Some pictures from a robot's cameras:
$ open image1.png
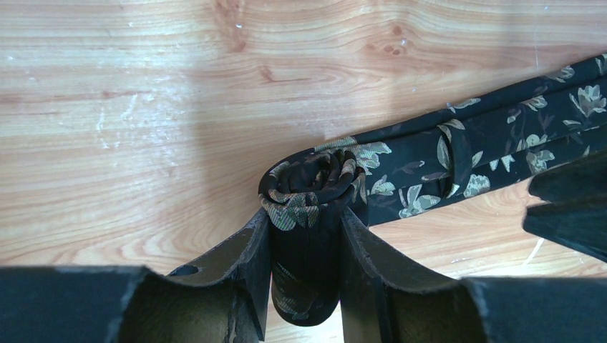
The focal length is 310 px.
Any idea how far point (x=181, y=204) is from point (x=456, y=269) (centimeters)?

20.5

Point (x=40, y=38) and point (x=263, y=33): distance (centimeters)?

9.6

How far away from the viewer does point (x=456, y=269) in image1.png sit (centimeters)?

23.9

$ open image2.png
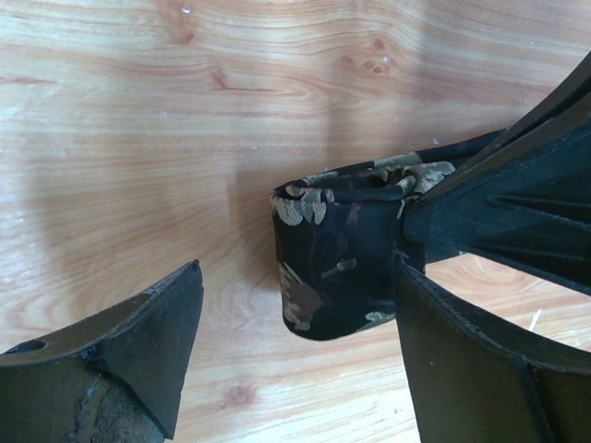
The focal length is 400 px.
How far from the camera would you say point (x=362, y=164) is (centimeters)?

18.8

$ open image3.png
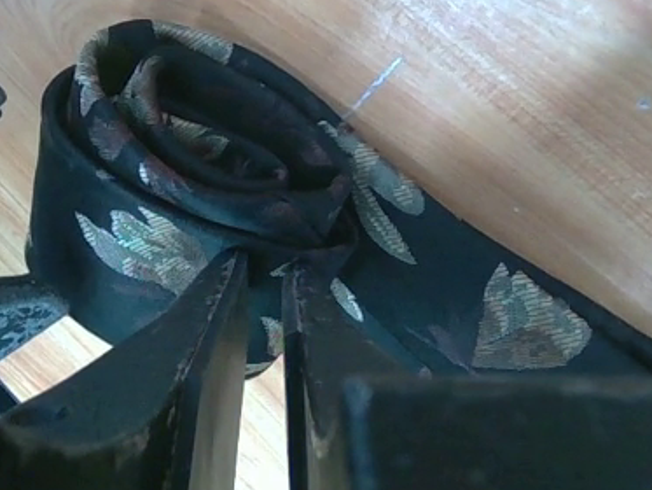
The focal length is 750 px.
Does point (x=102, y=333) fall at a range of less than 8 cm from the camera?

no

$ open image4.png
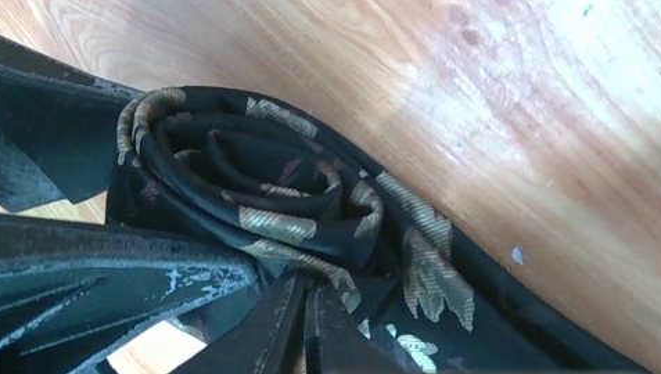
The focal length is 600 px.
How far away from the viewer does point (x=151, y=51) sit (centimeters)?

20.2

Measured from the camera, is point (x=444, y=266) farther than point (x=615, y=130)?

yes

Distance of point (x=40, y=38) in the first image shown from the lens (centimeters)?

13.1

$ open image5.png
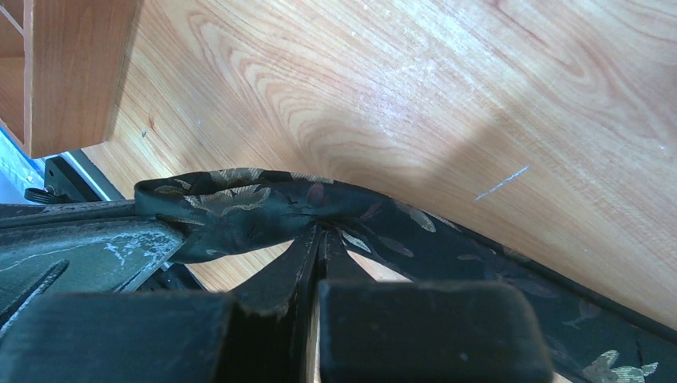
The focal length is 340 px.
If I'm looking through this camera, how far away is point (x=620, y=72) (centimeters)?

10.3

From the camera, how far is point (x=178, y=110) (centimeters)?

20.6

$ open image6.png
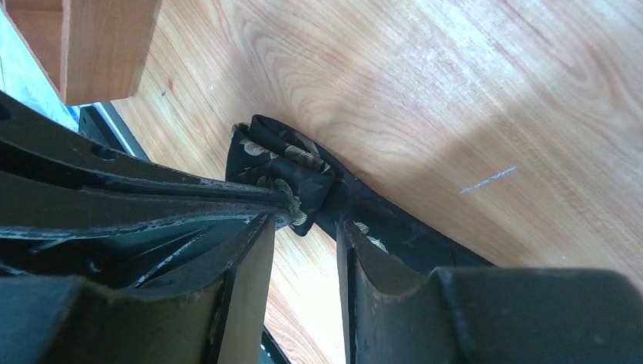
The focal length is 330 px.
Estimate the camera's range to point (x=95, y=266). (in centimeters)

12.9

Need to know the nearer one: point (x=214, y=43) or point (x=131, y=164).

point (x=131, y=164)

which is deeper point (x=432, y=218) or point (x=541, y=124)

point (x=432, y=218)

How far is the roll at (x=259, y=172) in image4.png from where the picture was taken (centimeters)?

15.2

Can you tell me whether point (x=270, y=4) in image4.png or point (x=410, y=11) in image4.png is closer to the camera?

point (x=410, y=11) in image4.png

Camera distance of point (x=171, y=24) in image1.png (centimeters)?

14.3

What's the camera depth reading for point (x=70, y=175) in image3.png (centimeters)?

14.2

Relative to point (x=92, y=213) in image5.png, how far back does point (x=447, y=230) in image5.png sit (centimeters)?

2.6

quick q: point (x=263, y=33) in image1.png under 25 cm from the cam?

yes

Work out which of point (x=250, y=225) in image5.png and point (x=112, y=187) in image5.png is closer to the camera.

point (x=250, y=225) in image5.png

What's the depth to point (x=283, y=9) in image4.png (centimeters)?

16.0

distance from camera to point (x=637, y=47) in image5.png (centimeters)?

10.0

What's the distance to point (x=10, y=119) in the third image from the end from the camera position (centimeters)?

15.2

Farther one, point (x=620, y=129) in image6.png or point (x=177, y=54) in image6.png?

point (x=177, y=54) in image6.png

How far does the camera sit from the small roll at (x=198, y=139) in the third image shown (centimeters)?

14.8

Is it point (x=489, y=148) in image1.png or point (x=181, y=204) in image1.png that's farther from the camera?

point (x=489, y=148) in image1.png

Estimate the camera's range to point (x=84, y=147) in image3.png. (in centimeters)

14.1

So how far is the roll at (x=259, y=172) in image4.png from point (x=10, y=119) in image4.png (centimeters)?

6.5

